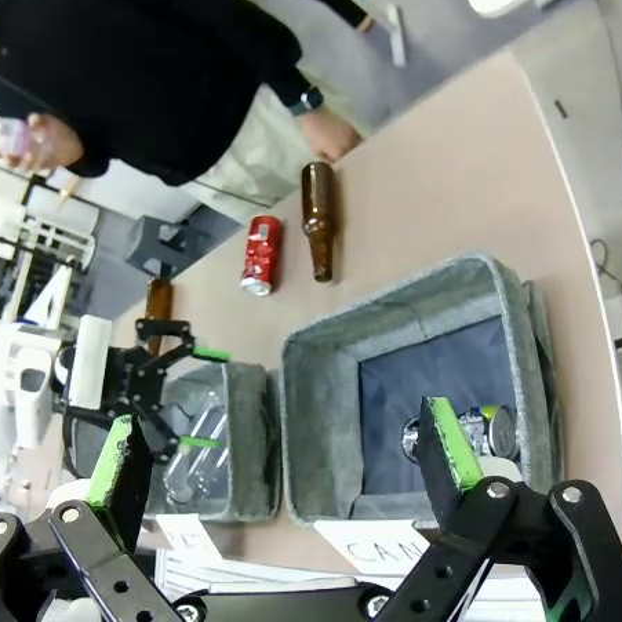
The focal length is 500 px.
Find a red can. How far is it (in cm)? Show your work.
Pixel: (264, 253)
Opposite edges: (257, 294), (268, 216)
Size in the image = sqrt((268 - 257)**2 + (294 - 216)**2) = 79 px
Actual size ~ 13.0 cm
Distance from the camera = focal length * actual size / size in the image = 500 * 13.0 / 79 = 82.3 cm
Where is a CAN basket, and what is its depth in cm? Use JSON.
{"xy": [322, 402], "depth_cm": 59.2}
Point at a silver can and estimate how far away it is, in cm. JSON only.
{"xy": [499, 430], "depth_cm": 39.4}
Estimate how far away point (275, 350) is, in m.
0.765
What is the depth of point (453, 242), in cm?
55.3
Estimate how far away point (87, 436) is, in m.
1.085
